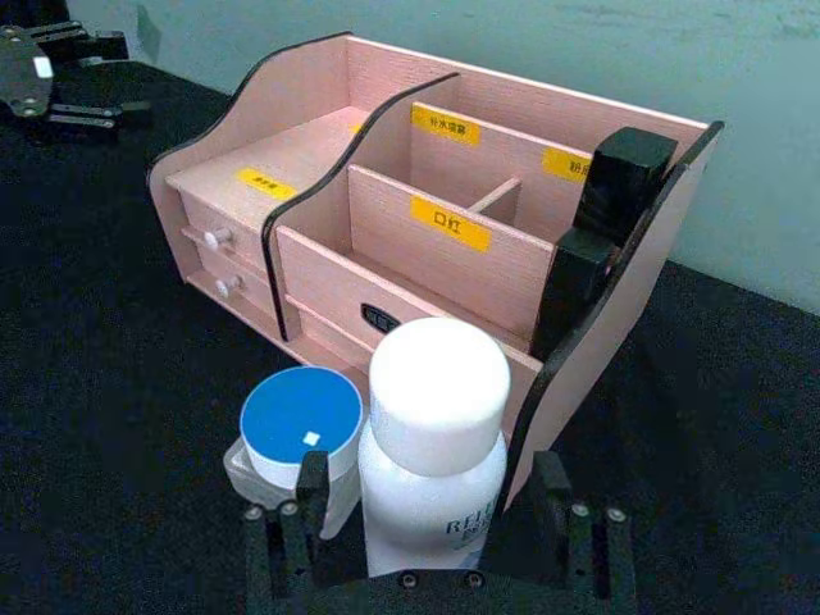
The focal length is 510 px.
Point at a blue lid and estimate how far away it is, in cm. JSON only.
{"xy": [300, 410], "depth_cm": 22.3}
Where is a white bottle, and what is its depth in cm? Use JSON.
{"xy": [431, 445], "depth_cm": 12.0}
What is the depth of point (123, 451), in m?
0.266
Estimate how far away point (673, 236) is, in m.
0.296
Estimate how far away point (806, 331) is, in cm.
34.4
